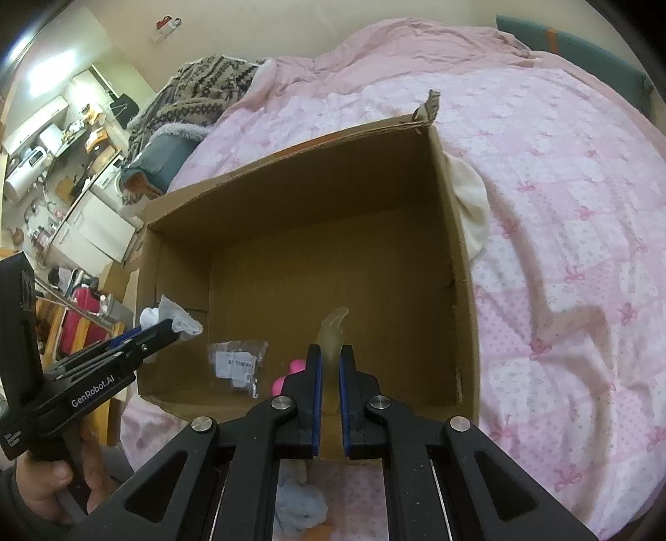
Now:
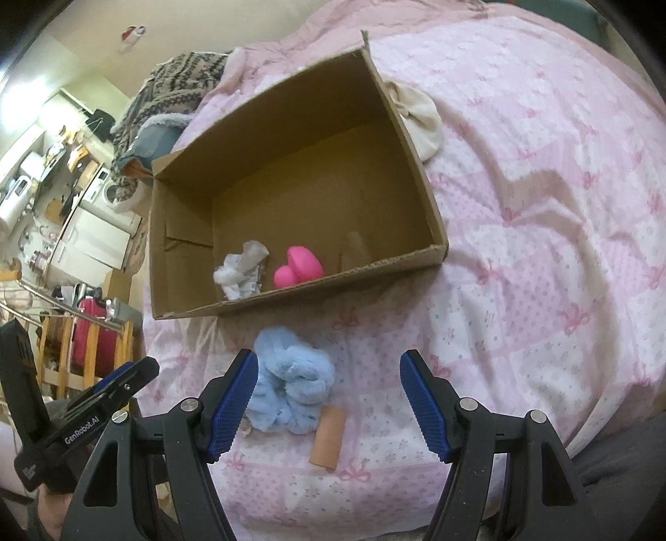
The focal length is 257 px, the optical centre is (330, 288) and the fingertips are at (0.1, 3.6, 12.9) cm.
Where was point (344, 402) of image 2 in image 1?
[331, 519]
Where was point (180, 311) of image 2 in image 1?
[167, 402]
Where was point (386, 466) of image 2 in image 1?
out of view
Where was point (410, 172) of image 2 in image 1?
[454, 292]
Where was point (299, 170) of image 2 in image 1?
[317, 250]
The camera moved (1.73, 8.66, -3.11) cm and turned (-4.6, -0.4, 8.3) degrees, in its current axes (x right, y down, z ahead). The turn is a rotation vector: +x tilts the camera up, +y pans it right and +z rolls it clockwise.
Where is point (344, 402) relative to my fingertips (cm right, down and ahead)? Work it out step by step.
In image 1: (331, 519)
Lens distortion: too large to triangulate
Estimated depth ≈ 19.8 cm
Right of the camera ≈ 1.1 cm
Down from the camera ≈ 9.5 cm
From the fingertips = (right, down, depth) − fingertips = (1.1, 9.5, 19.8) − (0.1, 3.6, 12.9) = (1.0, 5.9, 6.9) cm
Between the fingers? no
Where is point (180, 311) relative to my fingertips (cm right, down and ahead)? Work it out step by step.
In image 1: (167, 402)
Lens distortion: too large to triangulate
Estimated depth ≈ 26.5 cm
Right of the camera ≈ -17.8 cm
Down from the camera ≈ 2.7 cm
From the fingertips = (right, down, depth) − fingertips = (-17.8, 2.7, 26.5) − (0.1, 3.6, 12.9) = (-17.9, -0.9, 13.6) cm
Between the fingers? no
